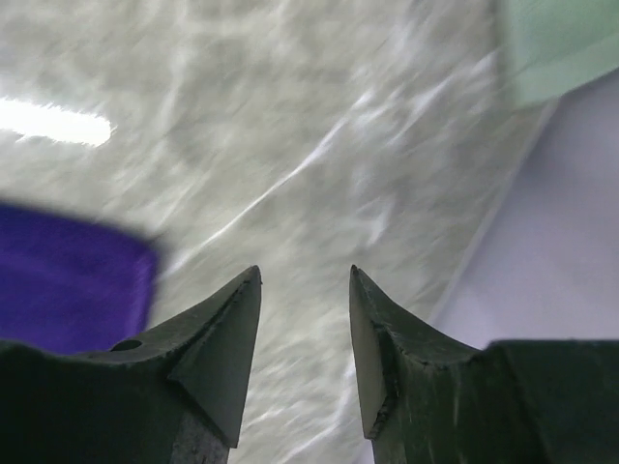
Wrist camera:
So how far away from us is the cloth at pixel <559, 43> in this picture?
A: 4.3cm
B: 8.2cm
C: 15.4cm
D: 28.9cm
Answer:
C
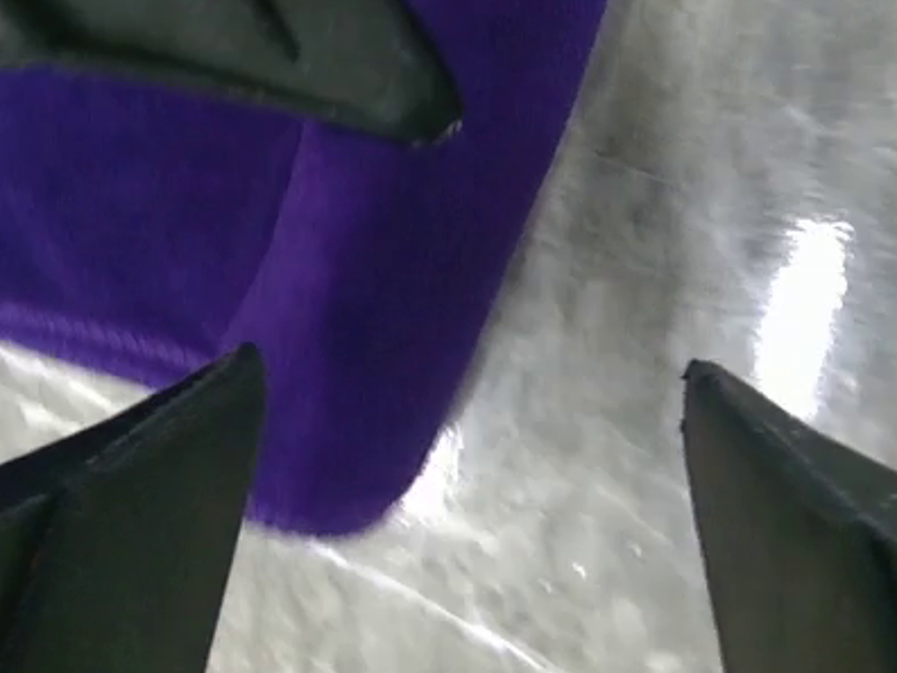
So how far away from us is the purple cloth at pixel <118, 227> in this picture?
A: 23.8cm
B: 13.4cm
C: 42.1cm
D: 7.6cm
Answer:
A
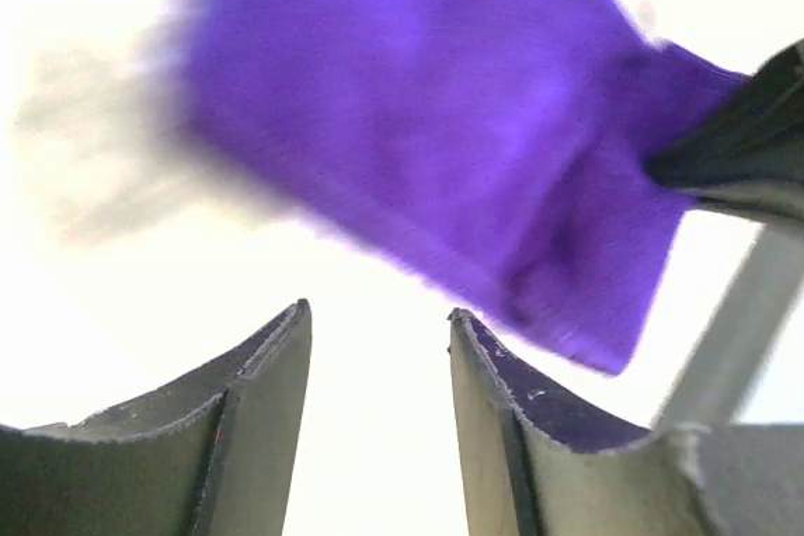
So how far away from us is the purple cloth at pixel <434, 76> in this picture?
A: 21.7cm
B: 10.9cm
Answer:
A
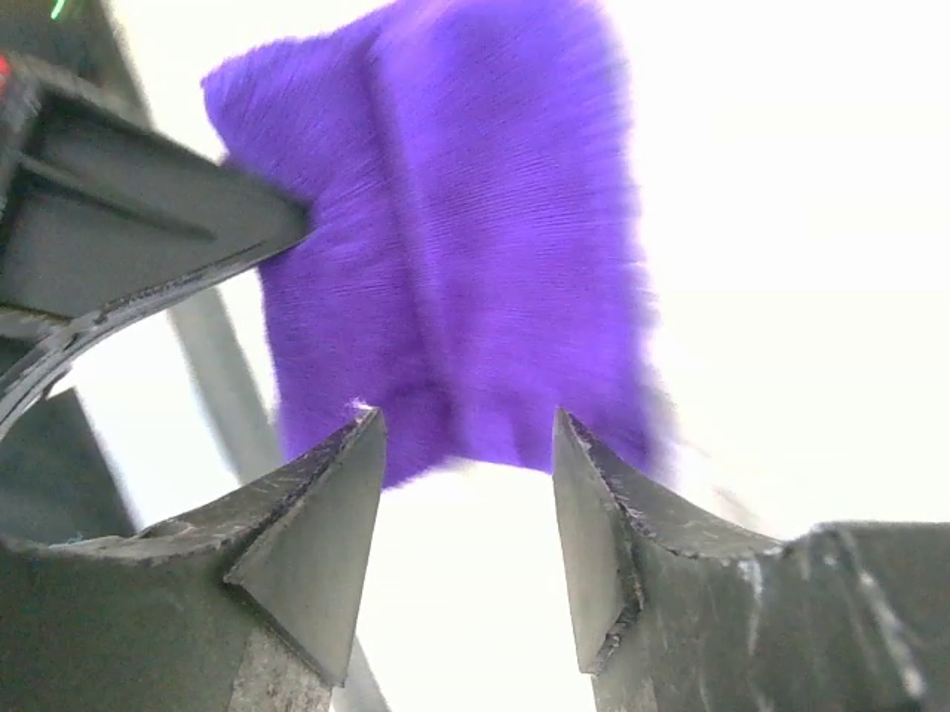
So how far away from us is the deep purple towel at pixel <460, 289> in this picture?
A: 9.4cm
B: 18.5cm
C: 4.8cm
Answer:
B
